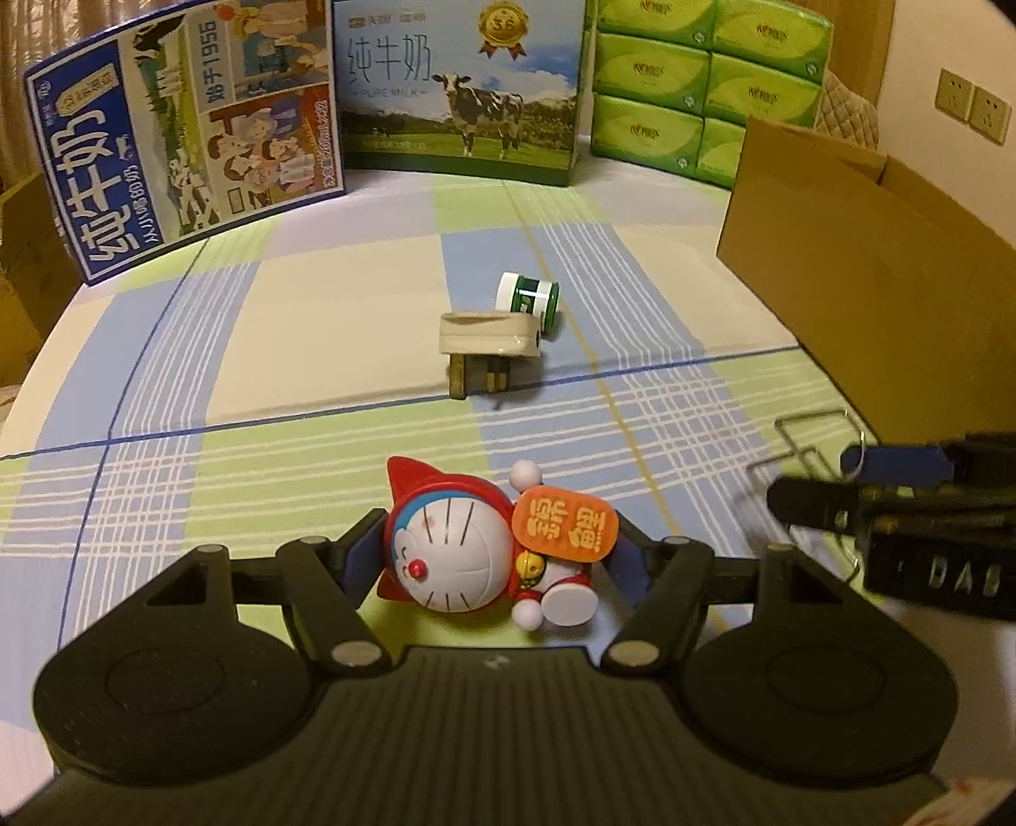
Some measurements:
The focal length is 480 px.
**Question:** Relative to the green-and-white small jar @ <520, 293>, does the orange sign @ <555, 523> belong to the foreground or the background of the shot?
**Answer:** the foreground

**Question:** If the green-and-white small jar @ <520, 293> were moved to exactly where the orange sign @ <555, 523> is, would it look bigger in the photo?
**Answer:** yes

